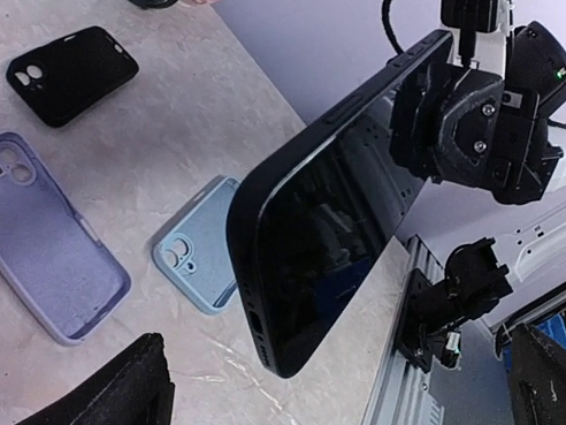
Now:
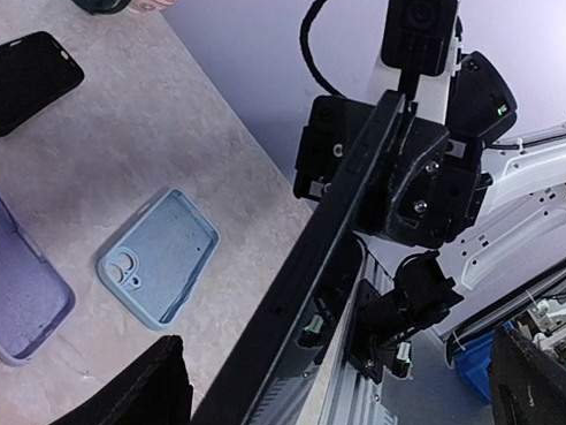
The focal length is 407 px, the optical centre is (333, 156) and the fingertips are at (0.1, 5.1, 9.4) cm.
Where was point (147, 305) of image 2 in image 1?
[202, 290]
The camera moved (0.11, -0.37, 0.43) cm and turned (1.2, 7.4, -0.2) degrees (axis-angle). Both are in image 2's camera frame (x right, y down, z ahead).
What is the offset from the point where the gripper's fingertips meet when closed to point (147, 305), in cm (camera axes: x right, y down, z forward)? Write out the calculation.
Match in image 1: (202, 290)
Lens distortion: too large to triangulate
Depth by eye ≈ 28.5 cm
Right of the camera ≈ -14.7 cm
Down from the camera ≈ 11.9 cm
Offset = (right, down, depth) - fingertips = (-14.7, 11.9, 28.5) - (0.1, 5.1, 9.4) = (-14.8, 6.8, 19.1) cm
If I closed now, would that point be between the fingertips? no
